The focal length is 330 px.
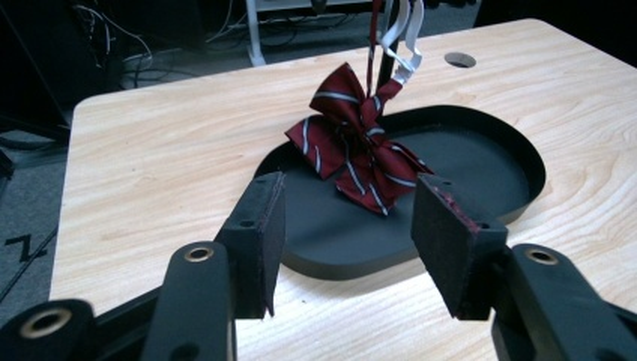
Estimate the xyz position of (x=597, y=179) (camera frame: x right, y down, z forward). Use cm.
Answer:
(30.5, -0.1, 35.4)

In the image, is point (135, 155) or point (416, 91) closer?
point (135, 155)

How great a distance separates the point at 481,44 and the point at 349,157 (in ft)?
1.267

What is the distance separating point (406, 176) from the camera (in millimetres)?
292

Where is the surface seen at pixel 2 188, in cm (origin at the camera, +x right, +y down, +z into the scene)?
(-106.7, 2.6, 109.3)

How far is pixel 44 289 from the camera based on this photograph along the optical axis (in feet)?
2.888

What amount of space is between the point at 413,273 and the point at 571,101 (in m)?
0.373

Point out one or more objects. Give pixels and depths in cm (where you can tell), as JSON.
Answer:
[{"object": "white clip", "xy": [403, 41]}, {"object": "black oval tray", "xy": [481, 158], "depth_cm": 36.7}]

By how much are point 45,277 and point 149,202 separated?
87.0cm

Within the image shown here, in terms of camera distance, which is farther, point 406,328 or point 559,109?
point 559,109

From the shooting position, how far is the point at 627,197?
1.109 feet

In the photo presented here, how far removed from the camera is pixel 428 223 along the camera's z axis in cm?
9.1

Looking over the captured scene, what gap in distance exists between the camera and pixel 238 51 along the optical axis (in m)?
1.792

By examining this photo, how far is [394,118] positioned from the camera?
14.61 inches

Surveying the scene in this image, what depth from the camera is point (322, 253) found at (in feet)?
0.928

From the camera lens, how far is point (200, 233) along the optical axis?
0.971 ft

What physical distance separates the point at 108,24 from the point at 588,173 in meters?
1.888

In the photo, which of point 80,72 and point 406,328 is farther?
point 80,72
